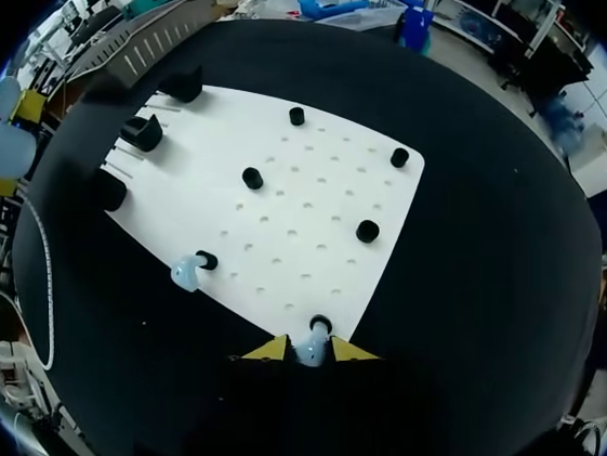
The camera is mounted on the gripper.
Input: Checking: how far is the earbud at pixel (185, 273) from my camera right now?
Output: 10.5 cm
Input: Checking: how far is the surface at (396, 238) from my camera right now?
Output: 13.6 cm
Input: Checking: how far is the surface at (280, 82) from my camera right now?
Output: 19.1 cm
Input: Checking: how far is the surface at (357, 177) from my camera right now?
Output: 14.8 cm
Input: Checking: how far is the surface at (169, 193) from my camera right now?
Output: 15.6 cm
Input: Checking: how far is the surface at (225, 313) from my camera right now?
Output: 13.7 cm
